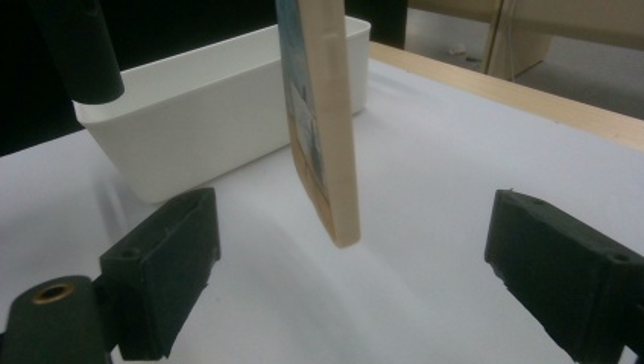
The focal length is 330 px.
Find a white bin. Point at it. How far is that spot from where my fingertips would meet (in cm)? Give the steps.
Where the fingertips would meet: at (347, 201), depth ≈ 11.2 cm
White bin: at (195, 119), depth ≈ 27.4 cm
Ahead = object depth − fingertip depth = 27.4 − 11.2 = 16.2 cm
Right of the fingertips ≈ -11.4 cm
Down from the fingertips ≈ -5.9 cm
Straight-line distance = √(ahead² + right² + down²) = √(16.2² + (-11.4)² + (-5.9)²) = 20.7 cm
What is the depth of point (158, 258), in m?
0.07
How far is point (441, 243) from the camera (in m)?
0.24
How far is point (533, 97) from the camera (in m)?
0.41
